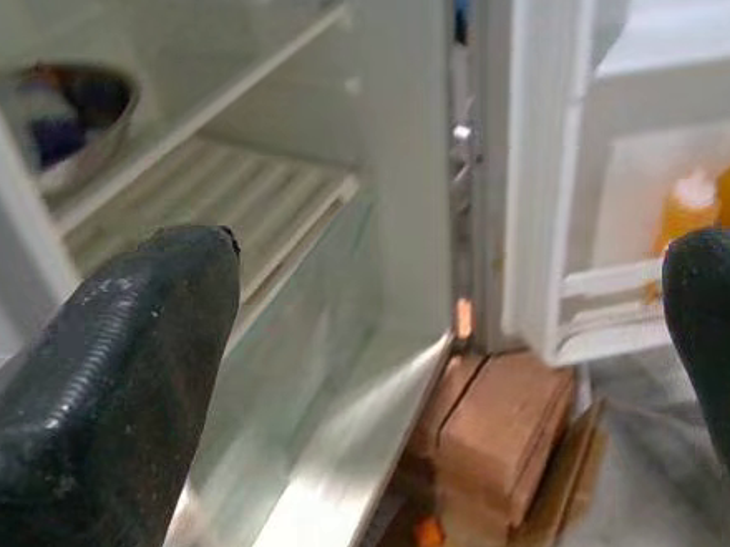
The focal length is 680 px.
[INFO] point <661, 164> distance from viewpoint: 25.8 inches
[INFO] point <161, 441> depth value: 3.0 inches
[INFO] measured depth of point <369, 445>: 28.3 inches
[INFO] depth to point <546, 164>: 22.5 inches
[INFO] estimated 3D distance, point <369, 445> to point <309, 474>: 2.7 inches
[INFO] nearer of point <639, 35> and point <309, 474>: Point <639, 35>
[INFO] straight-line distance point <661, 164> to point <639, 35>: 6.5 inches
